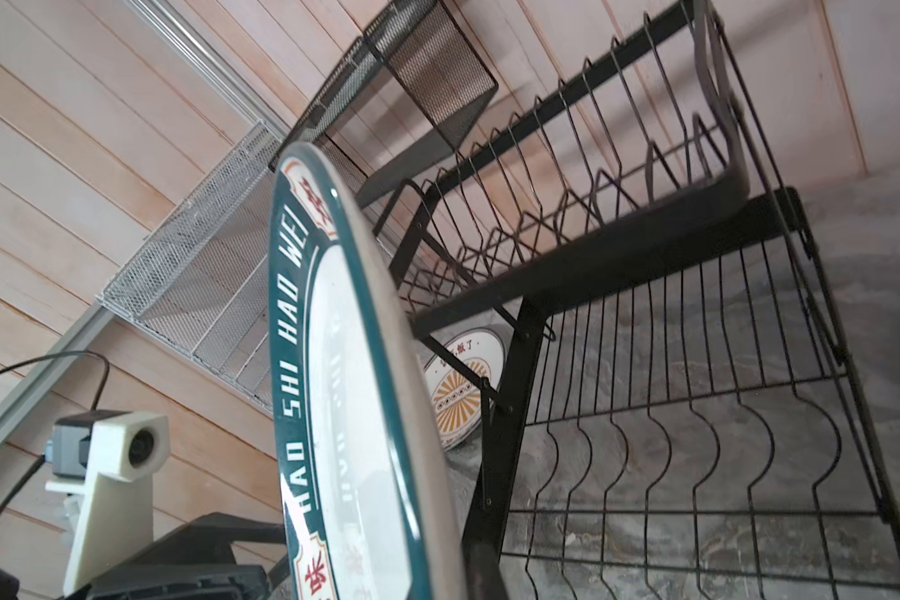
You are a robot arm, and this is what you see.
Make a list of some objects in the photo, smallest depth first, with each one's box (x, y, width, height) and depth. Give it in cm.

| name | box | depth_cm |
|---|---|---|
| round orange patterned plate | [424, 328, 81, 122] | 62.5 |
| metal mesh basket | [100, 125, 178, 286] | 65.1 |

